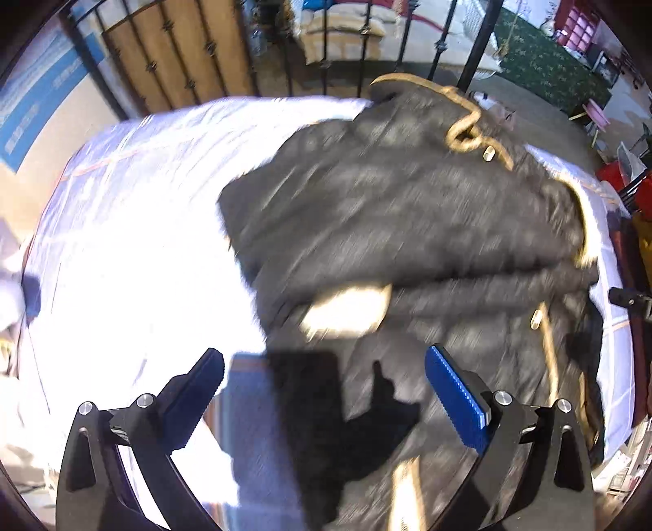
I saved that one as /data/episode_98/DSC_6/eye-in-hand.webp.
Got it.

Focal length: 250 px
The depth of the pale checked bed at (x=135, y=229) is 8.8 inches.
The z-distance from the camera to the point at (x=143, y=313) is 7.5 inches.
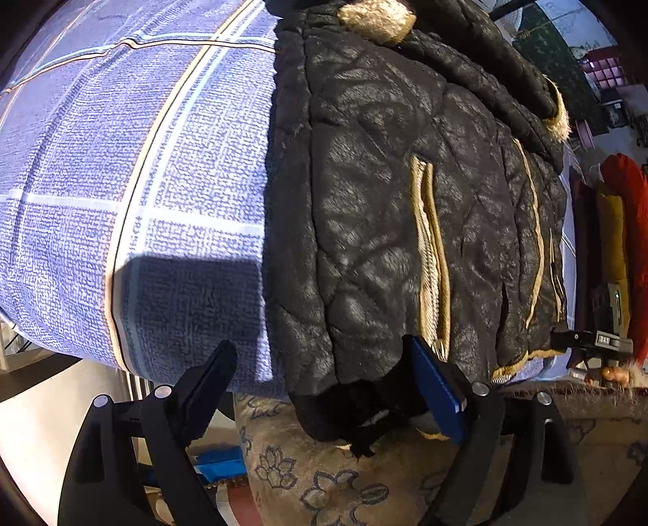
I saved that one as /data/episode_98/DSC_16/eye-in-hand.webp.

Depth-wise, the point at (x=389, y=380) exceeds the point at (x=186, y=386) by 1.1 inches.
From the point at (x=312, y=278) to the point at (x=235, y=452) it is 39.3 inches.
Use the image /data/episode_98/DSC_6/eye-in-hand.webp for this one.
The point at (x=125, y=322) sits 7.3 inches from the camera.
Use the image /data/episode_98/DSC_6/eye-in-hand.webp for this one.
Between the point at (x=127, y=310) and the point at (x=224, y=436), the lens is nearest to the point at (x=224, y=436).
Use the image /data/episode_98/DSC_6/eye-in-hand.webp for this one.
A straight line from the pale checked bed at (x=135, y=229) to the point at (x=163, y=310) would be 4.6 inches long.
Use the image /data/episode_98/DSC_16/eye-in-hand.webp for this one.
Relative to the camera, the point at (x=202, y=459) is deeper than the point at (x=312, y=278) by 23.0 inches.
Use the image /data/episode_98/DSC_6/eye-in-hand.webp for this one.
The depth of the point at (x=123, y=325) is 7.3 inches.
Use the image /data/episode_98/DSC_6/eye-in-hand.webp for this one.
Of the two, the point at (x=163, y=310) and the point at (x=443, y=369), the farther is the point at (x=163, y=310).
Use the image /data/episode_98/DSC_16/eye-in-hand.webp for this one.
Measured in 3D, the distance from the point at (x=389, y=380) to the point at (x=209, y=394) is 2.8 inches.
